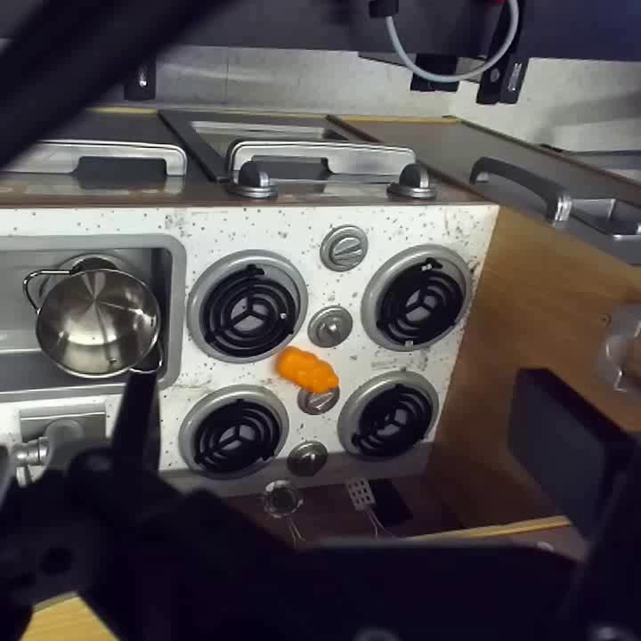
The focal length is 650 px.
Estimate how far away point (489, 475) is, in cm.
75.0
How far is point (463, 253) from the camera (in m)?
0.73
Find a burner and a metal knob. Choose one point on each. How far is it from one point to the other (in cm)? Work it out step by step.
Burner: at (249, 292), depth ≈ 68.2 cm
Metal knob: at (344, 243), depth ≈ 68.7 cm
Difference across the image ≈ 11.3 cm
Depth difference = 68.7 − 68.2 = 0.5 cm
Total distance = √(difference across the image² + depth difference²) = √(11.3² + 0.5²) = 11.3 cm
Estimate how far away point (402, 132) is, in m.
1.11
